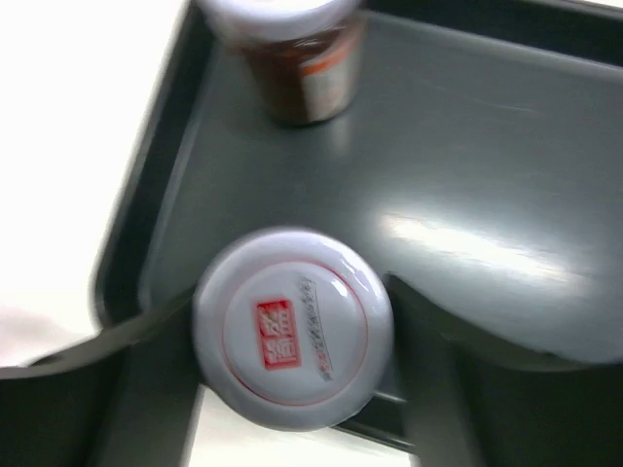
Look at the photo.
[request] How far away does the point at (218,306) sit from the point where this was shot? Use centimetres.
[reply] Around 11.1 centimetres.
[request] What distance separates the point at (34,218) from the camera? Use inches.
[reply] Around 8.9 inches.
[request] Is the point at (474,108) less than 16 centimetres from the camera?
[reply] Nope.
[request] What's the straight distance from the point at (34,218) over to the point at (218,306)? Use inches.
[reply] Around 7.3 inches.
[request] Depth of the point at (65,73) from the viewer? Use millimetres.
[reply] Around 235 millimetres.
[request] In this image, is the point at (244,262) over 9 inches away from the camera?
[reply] Nope.
